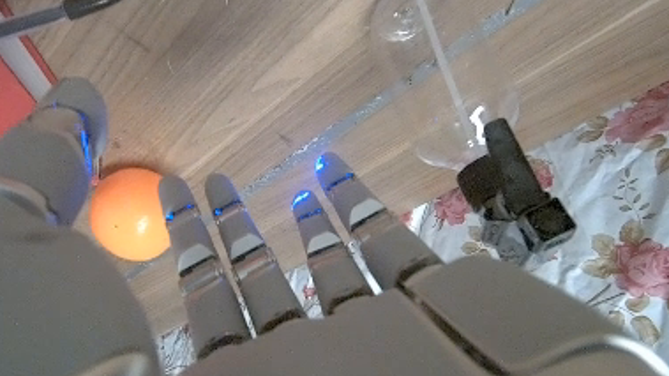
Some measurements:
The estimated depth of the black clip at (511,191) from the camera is 7.6 in.
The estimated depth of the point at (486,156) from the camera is 8.9 in.
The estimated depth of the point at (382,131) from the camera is 16.1 in.
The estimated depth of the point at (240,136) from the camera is 13.6 in.
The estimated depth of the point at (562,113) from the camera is 19.3 in.
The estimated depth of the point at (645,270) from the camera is 17.4 in.
